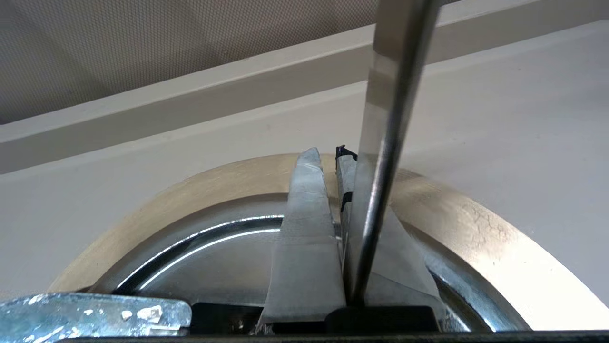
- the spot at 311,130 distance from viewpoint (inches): 7
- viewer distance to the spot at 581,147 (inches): 6
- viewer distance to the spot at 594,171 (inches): 6
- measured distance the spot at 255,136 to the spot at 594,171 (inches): 7
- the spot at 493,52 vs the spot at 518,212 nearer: spot at 518,212
